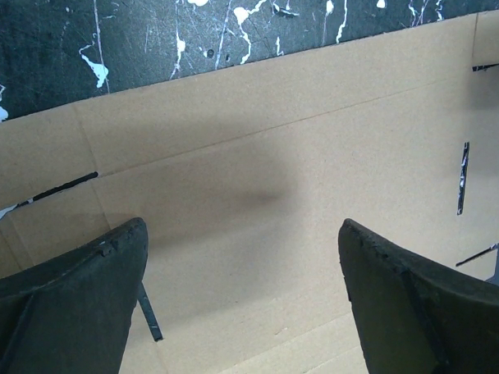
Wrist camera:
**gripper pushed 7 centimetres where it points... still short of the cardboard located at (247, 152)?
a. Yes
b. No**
b

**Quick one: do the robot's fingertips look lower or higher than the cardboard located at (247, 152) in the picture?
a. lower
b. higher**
a

